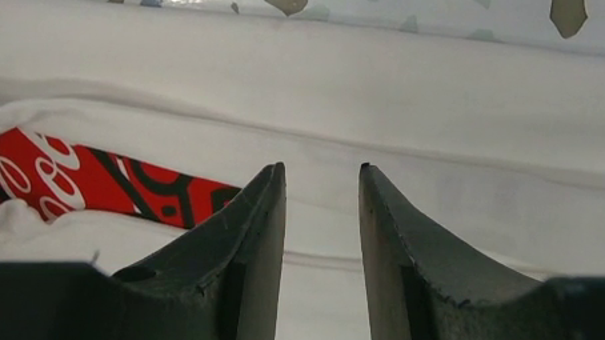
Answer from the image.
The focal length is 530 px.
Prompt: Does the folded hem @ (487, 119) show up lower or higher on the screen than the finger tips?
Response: higher

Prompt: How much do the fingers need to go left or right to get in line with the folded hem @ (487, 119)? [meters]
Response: right 0.065 m

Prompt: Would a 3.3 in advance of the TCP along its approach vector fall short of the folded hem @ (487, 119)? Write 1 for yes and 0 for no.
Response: 0

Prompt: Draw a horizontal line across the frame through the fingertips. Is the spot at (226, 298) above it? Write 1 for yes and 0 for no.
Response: 0

